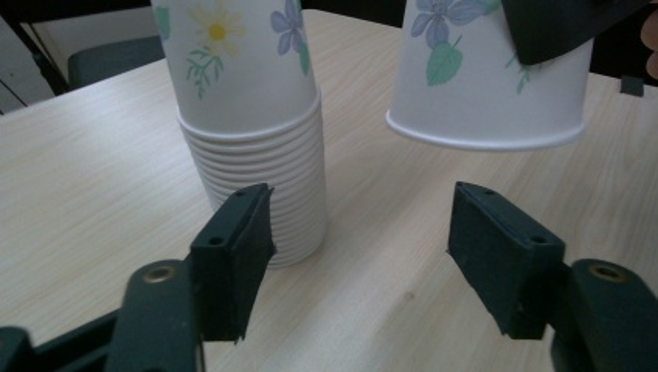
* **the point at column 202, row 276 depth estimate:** 71 mm
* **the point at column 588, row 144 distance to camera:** 304 mm
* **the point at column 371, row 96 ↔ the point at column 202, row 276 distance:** 334 mm
